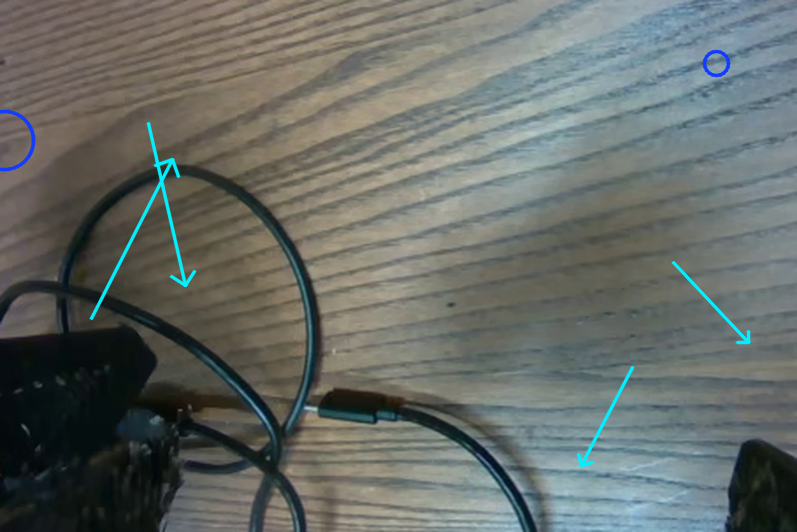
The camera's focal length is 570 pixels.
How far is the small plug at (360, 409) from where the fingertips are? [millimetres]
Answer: 126
